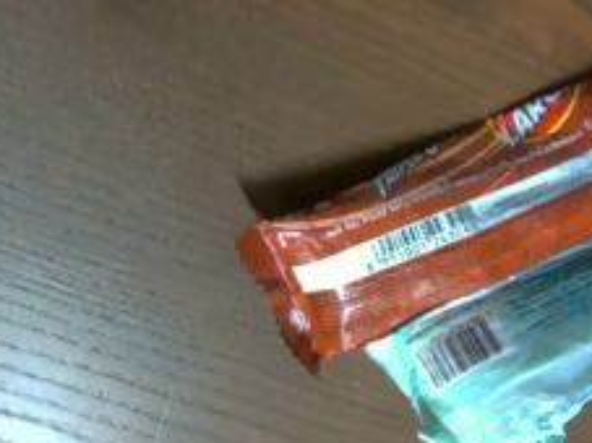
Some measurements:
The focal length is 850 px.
> How much distance separates the camera from the surface at (66, 14) in centimeters? No need to be exact. Leave out the unit.
22
> how far away is the surface at (134, 149) from the camera in this shot
Measure in centimeters. No need to be exact. Leave out the unit.
24
> I'm checking: the surface at (58, 243) further than 20 centimetres from the camera? (yes/no)
Yes
> Could you estimate how far the surface at (502, 251) is from the camera in centimeters? No need to be exact. Leave out the unit.
24
> For my depth test, please say which of the surface at (196, 56) and the surface at (395, 386) is the farther object.
surface at (395, 386)
> distance from the surface at (58, 243) to the surface at (439, 366) in centimeters? No need to be exact. Leave out the unit.
12
